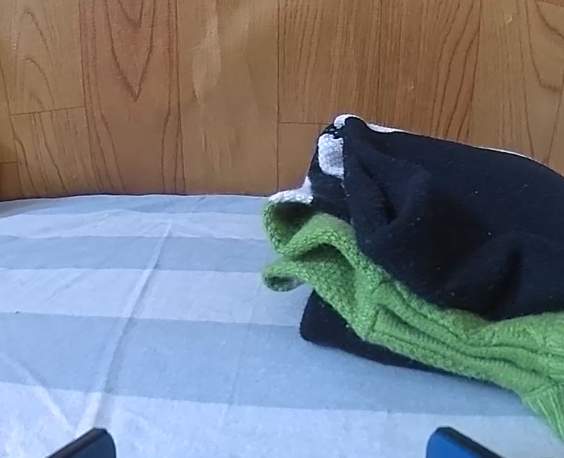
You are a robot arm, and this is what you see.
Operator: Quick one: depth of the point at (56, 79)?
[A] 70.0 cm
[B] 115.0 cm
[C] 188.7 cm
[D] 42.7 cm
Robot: D
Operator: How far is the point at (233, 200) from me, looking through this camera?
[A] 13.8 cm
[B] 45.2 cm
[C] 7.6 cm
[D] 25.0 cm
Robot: B
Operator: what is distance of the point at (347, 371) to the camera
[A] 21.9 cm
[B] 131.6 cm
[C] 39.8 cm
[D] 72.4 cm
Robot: A
